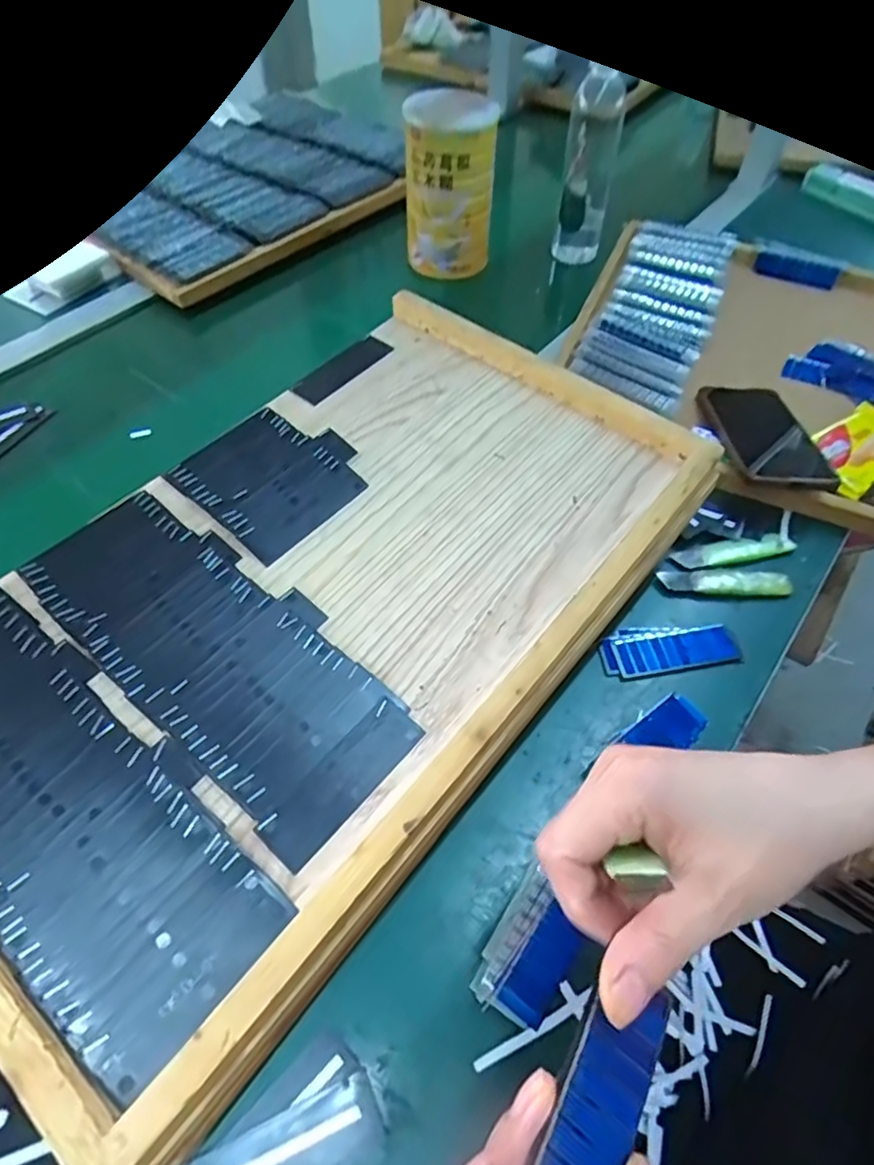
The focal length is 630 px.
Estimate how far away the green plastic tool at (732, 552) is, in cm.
51.5
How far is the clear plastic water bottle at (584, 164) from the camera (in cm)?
74.6
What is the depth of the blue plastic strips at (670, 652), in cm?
46.4
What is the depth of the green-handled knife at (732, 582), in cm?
49.7
